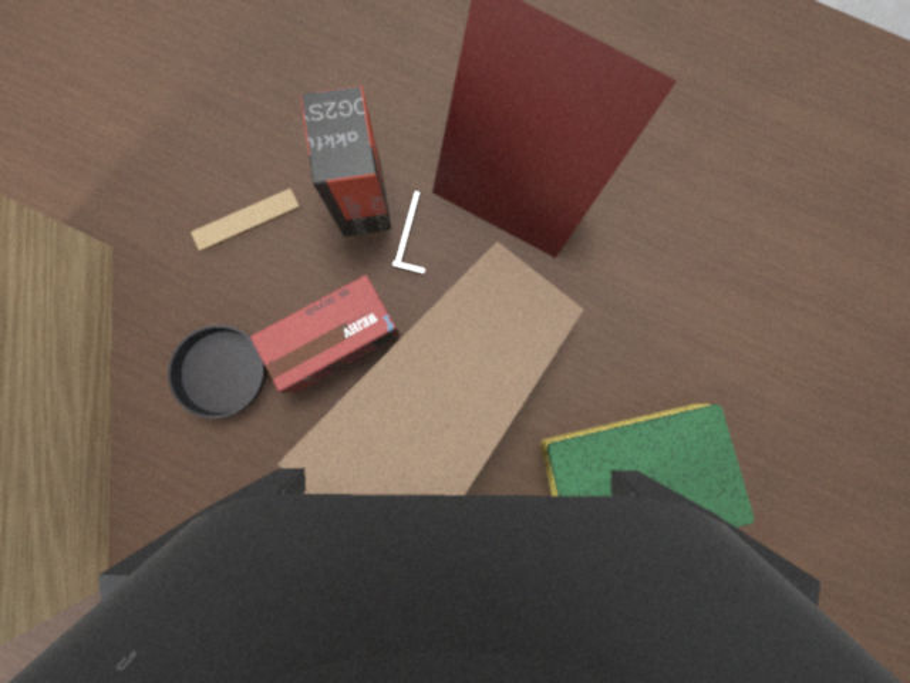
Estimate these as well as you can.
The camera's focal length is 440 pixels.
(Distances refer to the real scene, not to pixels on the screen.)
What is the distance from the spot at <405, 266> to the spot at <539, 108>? Approx. 0.125 m.
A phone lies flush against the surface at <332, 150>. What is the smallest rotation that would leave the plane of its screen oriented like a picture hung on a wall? Approx. 90°.
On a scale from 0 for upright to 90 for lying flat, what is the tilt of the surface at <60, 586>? Approx. 0°.
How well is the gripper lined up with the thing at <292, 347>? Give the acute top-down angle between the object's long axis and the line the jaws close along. Approx. 30°.
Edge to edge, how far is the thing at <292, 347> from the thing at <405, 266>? Approx. 0.019 m.
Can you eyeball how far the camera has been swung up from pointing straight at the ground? Approx. 8°.
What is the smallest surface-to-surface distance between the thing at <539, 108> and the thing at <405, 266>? Approx. 0.008 m.
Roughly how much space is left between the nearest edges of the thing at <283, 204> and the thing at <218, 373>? Approx. 0.055 m.
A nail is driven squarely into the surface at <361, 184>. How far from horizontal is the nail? Approx. 1°.
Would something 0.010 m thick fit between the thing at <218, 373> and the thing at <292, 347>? No.
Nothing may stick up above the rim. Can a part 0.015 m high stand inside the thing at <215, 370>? No.
